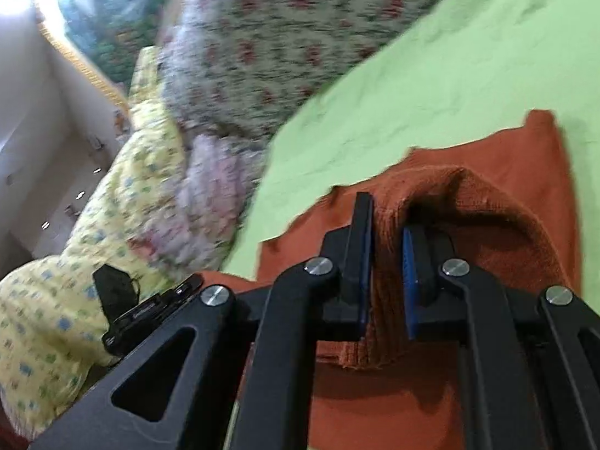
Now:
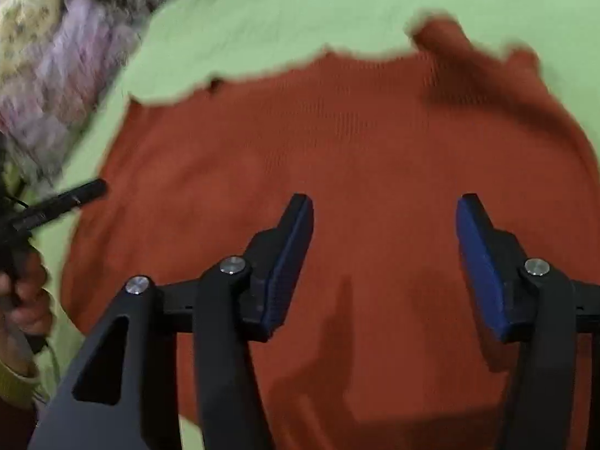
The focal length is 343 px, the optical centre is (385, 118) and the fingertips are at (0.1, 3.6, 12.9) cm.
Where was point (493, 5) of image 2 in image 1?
[532, 68]
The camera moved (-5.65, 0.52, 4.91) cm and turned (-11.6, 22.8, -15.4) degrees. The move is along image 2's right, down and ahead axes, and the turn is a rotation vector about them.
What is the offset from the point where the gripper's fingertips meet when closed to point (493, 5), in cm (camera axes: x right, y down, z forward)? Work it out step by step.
Same point in image 1: (532, 68)
Lens distortion: small
Corrected for the turn = (532, 68) rotated by (11.6, -22.8, 15.4) degrees = (408, 24)
Shift in x = 408 - 493 = -85 px
Pixels from centre = 408 - 385 = 23 px
Depth = (focal length · move right - pixels from centre · move ahead) / shift = (343 · (-5.65) - 23 · 4.91) / (-85) = (-1937.95 - 112.93) / (-85) = -2050.88 / (-85) = 24.1 cm
Right of the camera ≈ 8.2 cm
Down from the camera ≈ -8.6 cm
Offset = (right, down, depth) - fingertips = (8.2, -8.6, 24.1) - (0.1, 3.6, 12.9) = (8.1, -12.2, 11.2) cm
Between the fingers? no
